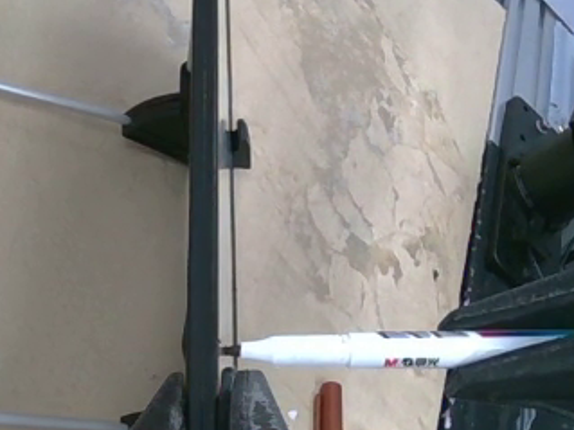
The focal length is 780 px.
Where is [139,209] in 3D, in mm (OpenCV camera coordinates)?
(-73, -2, 383)

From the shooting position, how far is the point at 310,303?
0.429 meters

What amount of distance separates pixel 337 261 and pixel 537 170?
0.217 metres

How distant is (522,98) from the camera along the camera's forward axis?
2.299ft

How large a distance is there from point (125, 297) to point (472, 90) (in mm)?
402

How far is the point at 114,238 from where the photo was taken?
1.199ft

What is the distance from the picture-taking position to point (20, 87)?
0.366m

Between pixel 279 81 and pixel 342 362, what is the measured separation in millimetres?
315

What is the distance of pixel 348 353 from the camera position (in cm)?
20.7

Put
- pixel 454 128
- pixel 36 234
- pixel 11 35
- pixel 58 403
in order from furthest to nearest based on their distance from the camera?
pixel 454 128, pixel 11 35, pixel 36 234, pixel 58 403

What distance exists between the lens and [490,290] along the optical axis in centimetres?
53.8

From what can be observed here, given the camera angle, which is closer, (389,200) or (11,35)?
(11,35)

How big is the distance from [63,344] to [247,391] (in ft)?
0.716

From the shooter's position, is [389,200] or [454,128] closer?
[389,200]

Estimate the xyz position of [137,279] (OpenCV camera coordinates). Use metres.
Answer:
(-0.071, 0.031, 0.364)

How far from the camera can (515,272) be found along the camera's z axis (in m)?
0.559

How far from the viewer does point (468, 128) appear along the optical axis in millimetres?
624

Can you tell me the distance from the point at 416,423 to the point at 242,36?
259 millimetres

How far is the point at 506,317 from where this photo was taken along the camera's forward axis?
212 mm

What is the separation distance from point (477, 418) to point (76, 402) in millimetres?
259

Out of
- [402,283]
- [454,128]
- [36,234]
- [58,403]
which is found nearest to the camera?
[58,403]

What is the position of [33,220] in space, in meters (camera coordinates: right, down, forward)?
(-0.114, 0.003, 0.343)
